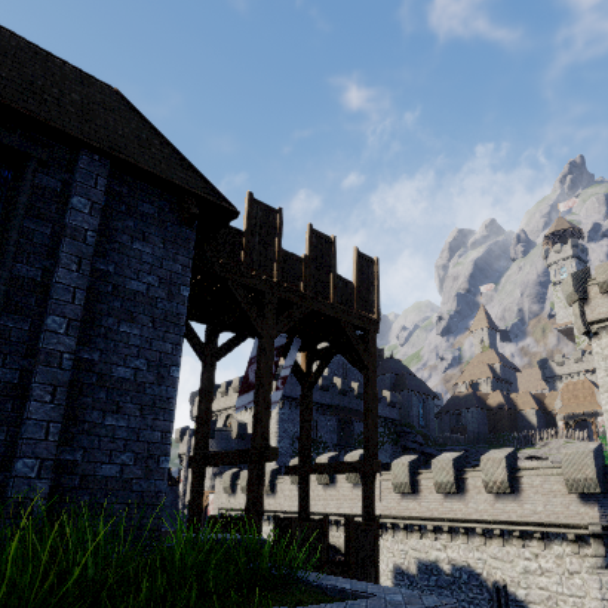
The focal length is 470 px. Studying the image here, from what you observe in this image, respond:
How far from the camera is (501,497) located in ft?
75.4

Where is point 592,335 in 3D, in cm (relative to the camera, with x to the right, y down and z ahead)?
(1808, 218, 2998)

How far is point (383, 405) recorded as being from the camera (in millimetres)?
60907

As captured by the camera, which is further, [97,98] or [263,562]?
[97,98]

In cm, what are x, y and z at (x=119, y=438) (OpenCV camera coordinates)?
(-281, 207, 698)

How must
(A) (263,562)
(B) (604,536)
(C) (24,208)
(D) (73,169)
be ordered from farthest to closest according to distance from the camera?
(B) (604,536) > (D) (73,169) > (C) (24,208) > (A) (263,562)

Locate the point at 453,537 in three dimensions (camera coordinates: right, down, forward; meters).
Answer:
(8.14, 12.85, 24.72)

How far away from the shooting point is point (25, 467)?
5729 mm

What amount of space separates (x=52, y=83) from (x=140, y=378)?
5529 mm

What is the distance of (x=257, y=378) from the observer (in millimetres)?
11421

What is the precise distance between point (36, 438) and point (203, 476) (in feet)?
24.3

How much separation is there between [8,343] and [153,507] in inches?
124

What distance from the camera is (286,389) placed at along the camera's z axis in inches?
2028

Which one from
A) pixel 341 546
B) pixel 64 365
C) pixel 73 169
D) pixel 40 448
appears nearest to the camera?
pixel 40 448

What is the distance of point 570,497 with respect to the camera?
20734 mm

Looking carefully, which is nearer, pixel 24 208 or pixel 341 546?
pixel 24 208

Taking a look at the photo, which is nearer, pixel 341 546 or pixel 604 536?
pixel 604 536

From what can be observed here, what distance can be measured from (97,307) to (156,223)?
1988mm

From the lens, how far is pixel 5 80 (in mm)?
7654

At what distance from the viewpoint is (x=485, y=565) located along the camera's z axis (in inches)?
902

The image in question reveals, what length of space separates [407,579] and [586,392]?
50694mm

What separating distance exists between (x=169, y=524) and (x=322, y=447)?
20484 mm

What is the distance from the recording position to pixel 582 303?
100ft
